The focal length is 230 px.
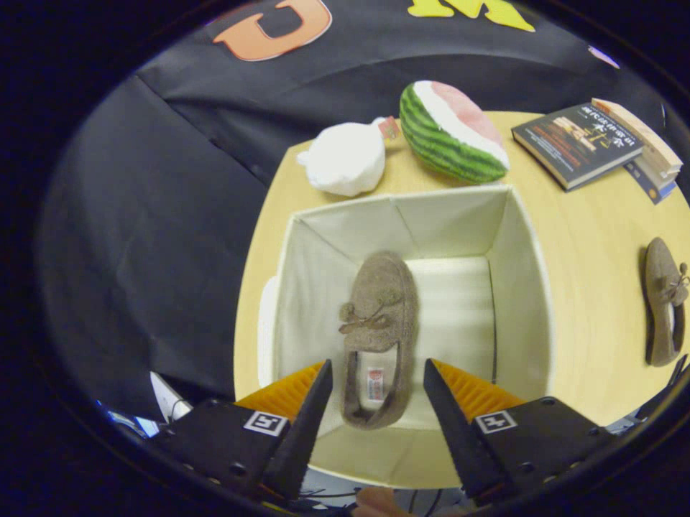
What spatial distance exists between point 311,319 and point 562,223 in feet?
1.241

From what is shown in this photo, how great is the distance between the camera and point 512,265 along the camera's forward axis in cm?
16.0

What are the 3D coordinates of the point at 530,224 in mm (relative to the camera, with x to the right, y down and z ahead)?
(121, -28, 117)

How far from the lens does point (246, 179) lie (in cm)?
79.6

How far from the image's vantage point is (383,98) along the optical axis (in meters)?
0.481

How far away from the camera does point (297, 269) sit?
0.211m

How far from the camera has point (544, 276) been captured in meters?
0.101

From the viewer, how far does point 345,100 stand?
1.650 feet

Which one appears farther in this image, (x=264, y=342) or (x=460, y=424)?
(x=264, y=342)

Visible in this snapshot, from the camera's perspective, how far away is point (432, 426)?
0.200 meters

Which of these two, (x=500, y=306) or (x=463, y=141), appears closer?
(x=500, y=306)

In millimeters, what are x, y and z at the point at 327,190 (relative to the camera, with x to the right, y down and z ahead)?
(-33, -131, 377)

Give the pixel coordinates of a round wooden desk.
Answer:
(586, 301)

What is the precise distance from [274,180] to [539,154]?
0.600 metres

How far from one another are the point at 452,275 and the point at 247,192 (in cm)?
82.2

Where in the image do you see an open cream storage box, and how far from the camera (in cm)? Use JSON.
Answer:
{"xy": [529, 287], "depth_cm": 12.4}

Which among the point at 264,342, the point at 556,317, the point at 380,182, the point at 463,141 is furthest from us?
the point at 380,182

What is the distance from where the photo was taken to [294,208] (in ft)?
1.533

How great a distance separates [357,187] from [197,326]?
761mm
